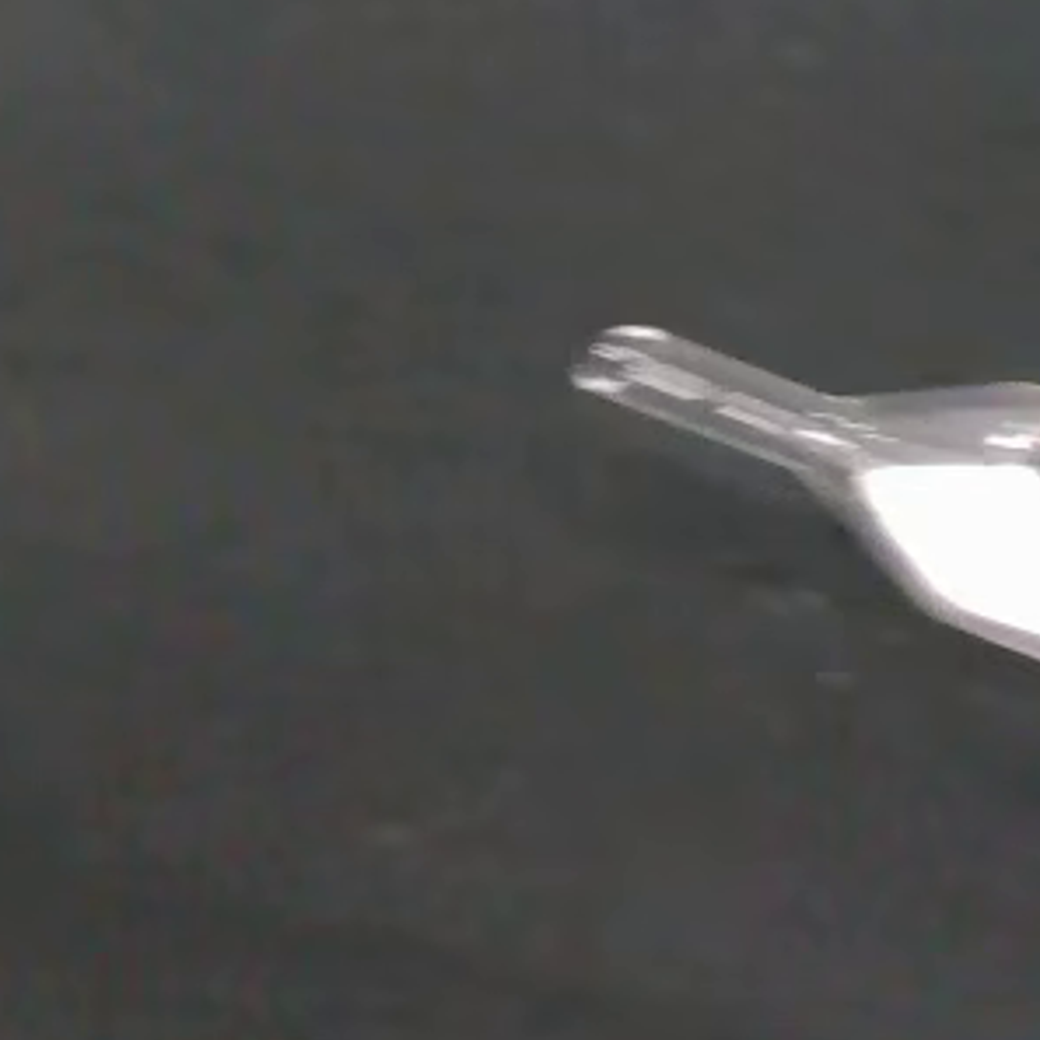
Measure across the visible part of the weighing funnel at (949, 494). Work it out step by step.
Real size ~ 3.3 cm
Opposite edges: (910, 592), (992, 388)
Apparent size = sqrt((992 - 910)**2 + (592 - 388)**2) = 220 px
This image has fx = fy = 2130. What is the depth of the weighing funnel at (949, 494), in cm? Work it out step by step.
Distance = focal length * real size / apparent size = 2130 * 3.3 / 220 = 31.9 cm
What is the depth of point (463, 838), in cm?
28.0
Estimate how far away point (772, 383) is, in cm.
32.1
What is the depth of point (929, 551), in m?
0.301
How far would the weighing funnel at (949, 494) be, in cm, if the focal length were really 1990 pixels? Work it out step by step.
Distance = focal length * real size / apparent size = 1990 * 3.3 / 220 = 29.9 cm
